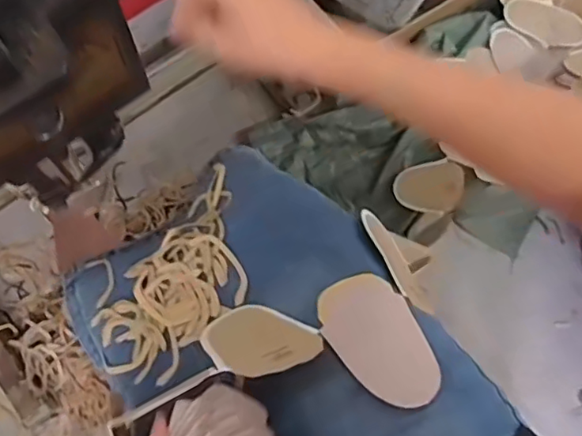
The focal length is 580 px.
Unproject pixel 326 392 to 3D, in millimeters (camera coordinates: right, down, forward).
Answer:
(32, 160, 532)

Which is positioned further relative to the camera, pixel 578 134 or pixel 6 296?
pixel 6 296

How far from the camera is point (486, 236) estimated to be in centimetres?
118.5

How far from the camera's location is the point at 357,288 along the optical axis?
55.4 centimetres

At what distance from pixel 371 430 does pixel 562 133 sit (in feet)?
0.997

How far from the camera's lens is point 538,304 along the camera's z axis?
45.80 inches

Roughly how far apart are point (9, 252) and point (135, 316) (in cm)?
66.9

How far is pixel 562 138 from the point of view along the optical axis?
1.213 feet

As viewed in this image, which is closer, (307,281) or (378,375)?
(378,375)

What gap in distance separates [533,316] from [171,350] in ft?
2.729

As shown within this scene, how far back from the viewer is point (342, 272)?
591 millimetres

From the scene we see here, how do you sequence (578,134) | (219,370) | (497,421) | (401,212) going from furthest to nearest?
(401,212)
(497,421)
(219,370)
(578,134)

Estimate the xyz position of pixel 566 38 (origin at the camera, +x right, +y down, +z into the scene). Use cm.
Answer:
(53.7, -35.1, 117.2)

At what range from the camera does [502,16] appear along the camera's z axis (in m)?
1.160

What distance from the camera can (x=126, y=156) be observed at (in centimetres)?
120.3

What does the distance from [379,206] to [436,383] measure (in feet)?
2.013

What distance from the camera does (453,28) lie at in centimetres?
113.6

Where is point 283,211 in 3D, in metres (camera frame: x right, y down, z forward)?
(-0.009, -0.007, 0.622)

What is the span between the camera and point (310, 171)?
1.169 metres

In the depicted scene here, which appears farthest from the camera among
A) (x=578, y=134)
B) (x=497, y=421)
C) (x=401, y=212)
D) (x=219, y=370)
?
(x=401, y=212)

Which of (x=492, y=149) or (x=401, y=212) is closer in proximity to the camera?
(x=492, y=149)

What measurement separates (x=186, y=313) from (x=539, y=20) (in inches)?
37.50

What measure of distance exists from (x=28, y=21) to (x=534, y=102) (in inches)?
12.44
